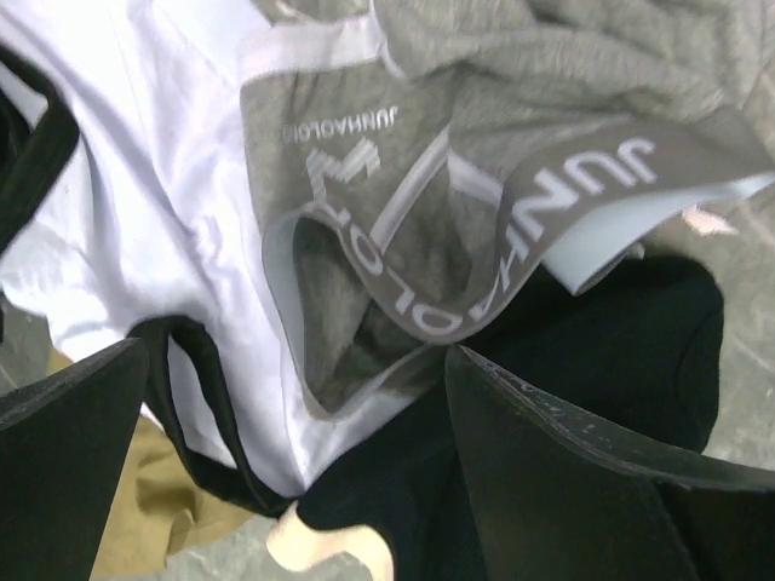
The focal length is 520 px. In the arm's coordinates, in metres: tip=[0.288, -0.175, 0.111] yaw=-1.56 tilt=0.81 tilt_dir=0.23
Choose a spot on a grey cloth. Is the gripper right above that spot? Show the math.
Grey cloth: pixel (472, 150)
Spot straight below the gripper: (339, 319)
Gap right in the image ≈ 0.051 m
Gap up in the image ≈ 0.065 m
Image right, in the arm's axes = (cos(yaw), sin(yaw)) = (cos(-1.56), sin(-1.56)) = (0.011, -1.000)
Image up, in the arm's axes = (-sin(yaw), cos(yaw)) = (1.000, 0.011)
Move = gap right · image right + gap up · image up = 0.051 · (0.011, -1.000) + 0.065 · (1.000, 0.011) = (0.066, -0.050) m
New position = tip + move = (0.288, -0.175) + (0.066, -0.050) = (0.354, -0.225) m
Distance to move = √(0.066² + (-0.050)²) = 0.083 m
Lined up (within 0.02 m)? 0.083 ≥ 0.02, so no
